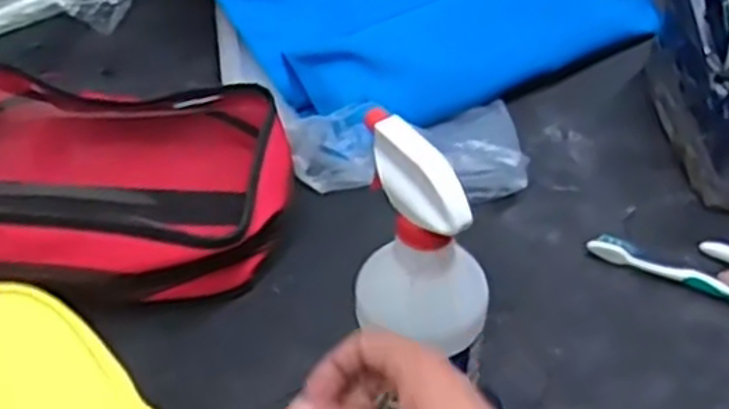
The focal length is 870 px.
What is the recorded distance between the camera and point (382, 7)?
84.2cm

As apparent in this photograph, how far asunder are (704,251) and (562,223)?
0.11 m

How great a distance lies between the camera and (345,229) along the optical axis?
0.67m

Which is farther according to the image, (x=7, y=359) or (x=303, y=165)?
(x=303, y=165)

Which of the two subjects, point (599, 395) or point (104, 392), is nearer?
point (104, 392)

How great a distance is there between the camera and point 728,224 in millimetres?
680

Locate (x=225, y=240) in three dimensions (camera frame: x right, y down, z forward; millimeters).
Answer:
(-90, 23, 583)

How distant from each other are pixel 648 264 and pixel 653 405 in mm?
115

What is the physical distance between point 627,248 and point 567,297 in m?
0.07

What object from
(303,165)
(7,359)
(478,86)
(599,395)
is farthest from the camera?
(478,86)

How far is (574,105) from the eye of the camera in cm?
77.3

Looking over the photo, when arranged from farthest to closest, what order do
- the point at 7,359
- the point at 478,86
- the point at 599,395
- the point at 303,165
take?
the point at 478,86 > the point at 303,165 > the point at 599,395 > the point at 7,359

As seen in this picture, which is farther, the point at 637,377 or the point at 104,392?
the point at 637,377

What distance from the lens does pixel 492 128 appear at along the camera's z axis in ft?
2.42

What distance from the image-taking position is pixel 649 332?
1.962 ft

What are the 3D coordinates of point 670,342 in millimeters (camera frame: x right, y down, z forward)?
(211, 95, 592)

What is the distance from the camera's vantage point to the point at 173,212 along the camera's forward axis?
60.6 cm

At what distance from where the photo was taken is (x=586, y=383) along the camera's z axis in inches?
22.34

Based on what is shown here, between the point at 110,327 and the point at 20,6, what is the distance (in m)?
0.41

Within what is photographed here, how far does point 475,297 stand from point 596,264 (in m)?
0.16

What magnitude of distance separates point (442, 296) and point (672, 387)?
0.629ft

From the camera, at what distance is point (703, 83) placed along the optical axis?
68.0 centimetres

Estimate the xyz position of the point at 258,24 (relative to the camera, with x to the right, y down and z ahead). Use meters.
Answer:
(-0.097, -0.167, 0.815)
